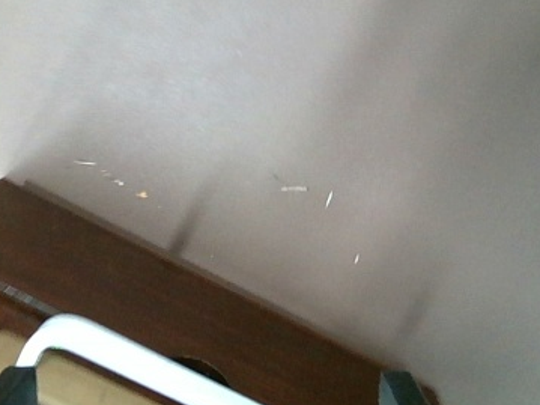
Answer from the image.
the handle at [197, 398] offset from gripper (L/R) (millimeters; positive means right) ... -11
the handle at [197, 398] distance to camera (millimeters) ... 253
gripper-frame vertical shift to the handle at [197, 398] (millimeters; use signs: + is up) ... -48
